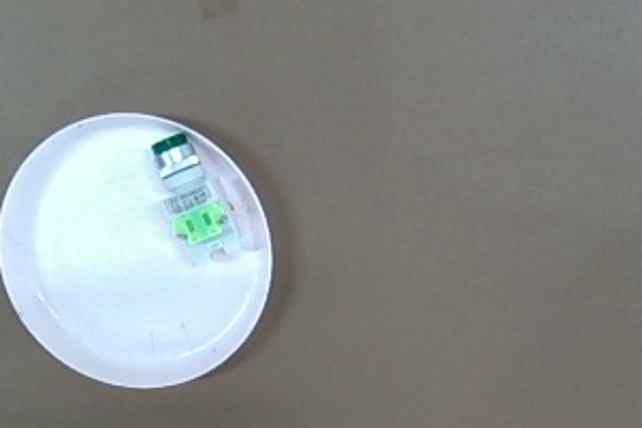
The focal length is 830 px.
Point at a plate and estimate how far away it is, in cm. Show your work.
Position in the image: (107, 290)
Edge pixels: (135, 113), (135, 386)
Apparent size = 386 - 113 = 273 px
Real size ≈ 18.6 cm
Depth = focal length * real size / apparent size = 830 * 18.6 / 273 = 56.5 cm
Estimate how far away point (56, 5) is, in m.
0.530
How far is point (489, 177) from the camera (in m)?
0.543
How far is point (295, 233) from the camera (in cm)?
55.8
